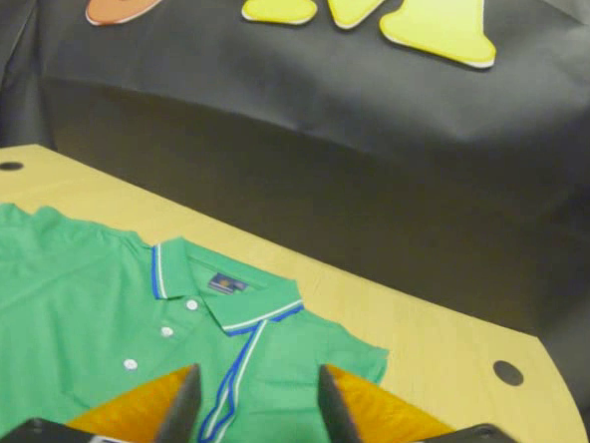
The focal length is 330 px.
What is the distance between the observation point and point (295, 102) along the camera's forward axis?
37.7 cm

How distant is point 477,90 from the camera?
31.0 centimetres

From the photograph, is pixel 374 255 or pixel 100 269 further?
pixel 374 255

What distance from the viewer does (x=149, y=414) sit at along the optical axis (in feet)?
0.285

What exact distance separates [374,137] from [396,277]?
22.2 cm

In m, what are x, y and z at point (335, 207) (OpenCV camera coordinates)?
(0.053, -0.022, 0.416)

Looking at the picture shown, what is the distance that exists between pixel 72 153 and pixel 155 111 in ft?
0.837

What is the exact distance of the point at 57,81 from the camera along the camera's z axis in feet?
1.513

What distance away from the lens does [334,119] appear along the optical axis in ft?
1.212

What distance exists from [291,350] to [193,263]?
0.153m

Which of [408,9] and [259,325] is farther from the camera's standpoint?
[408,9]

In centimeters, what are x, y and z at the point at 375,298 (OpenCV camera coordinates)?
(10.7, 11.4, 39.9)

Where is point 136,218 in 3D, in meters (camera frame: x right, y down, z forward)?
(-0.219, -0.007, 0.403)

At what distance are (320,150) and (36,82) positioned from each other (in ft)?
2.210

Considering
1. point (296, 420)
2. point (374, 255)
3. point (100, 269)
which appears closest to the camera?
point (296, 420)

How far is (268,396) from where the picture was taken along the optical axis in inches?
7.42

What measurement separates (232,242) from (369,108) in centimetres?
26.9

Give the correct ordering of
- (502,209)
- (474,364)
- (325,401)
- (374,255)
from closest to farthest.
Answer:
(325,401)
(474,364)
(502,209)
(374,255)

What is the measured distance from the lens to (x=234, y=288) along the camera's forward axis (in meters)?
0.309

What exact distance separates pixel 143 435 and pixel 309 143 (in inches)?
14.73

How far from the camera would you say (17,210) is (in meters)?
0.284

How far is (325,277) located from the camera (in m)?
0.417
